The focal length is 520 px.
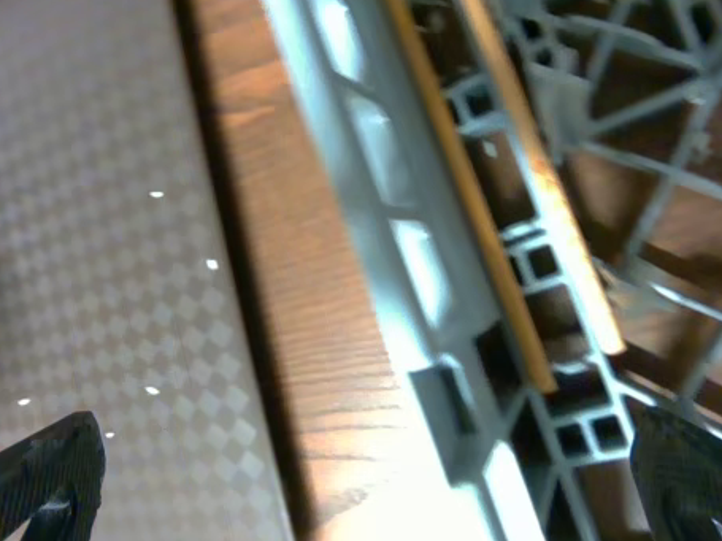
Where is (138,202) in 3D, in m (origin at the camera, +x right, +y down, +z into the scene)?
(-0.124, -0.038, 0.288)

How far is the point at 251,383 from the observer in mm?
263

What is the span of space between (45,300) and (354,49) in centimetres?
26.7

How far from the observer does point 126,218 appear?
0.961 ft

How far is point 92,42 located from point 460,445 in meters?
0.299

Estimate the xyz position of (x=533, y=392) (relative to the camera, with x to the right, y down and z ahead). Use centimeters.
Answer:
(6.6, 4.7, 19.5)

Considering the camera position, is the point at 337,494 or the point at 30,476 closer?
the point at 30,476

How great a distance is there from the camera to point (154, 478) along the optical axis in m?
0.296

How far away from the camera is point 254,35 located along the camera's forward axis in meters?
0.256

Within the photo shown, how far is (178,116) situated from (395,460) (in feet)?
0.680

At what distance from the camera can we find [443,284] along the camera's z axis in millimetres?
160

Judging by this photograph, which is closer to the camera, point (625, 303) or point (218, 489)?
point (625, 303)

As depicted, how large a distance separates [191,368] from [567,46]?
0.772 feet

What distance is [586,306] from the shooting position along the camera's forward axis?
7.18 inches

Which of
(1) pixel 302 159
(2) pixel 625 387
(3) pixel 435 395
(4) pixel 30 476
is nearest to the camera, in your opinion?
(4) pixel 30 476

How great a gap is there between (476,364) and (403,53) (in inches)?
4.95

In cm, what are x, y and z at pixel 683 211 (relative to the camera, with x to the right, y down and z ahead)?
(11.9, -2.2, 18.7)

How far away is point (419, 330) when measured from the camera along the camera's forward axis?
0.417 ft

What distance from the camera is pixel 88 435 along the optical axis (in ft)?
0.272

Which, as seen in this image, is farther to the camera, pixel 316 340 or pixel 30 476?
pixel 316 340

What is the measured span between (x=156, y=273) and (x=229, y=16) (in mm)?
141

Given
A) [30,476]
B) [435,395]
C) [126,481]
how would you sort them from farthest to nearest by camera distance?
[435,395] > [126,481] > [30,476]

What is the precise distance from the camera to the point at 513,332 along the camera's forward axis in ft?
0.632
